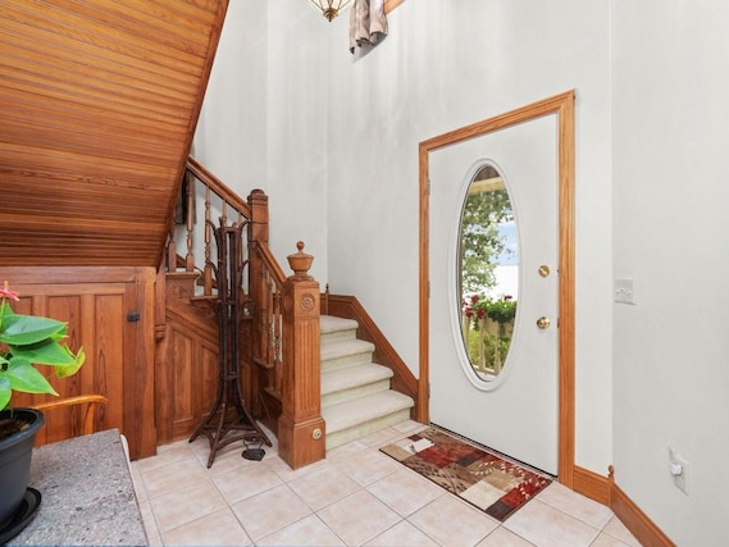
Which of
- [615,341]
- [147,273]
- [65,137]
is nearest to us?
[65,137]

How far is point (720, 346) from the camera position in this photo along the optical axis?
4.41 feet

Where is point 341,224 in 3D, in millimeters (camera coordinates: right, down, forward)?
(-223, -467, 3732)

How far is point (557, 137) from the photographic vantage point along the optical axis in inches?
83.9

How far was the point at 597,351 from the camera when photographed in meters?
2.01

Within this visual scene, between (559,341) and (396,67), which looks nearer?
(559,341)

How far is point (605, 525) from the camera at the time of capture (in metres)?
1.81

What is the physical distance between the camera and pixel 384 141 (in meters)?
3.25

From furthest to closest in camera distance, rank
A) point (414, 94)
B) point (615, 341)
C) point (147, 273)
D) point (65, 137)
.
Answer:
point (414, 94) > point (147, 273) > point (615, 341) > point (65, 137)

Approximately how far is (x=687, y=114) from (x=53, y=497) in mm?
2230

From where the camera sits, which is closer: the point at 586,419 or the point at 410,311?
the point at 586,419

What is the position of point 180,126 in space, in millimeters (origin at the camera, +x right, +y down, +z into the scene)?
(-796, -635, 1662)

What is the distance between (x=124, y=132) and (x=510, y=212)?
207 centimetres

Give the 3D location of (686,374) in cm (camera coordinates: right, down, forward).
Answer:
(121, 38, 150)

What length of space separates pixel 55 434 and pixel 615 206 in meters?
3.21

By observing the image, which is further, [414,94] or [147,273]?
[414,94]

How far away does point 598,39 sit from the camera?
6.52 ft

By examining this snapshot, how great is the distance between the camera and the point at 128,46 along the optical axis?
4.53 ft

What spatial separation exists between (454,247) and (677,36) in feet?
4.93

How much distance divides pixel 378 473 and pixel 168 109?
7.02ft

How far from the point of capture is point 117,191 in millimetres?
1805

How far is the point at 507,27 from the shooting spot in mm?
2389

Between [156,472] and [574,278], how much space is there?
257 cm
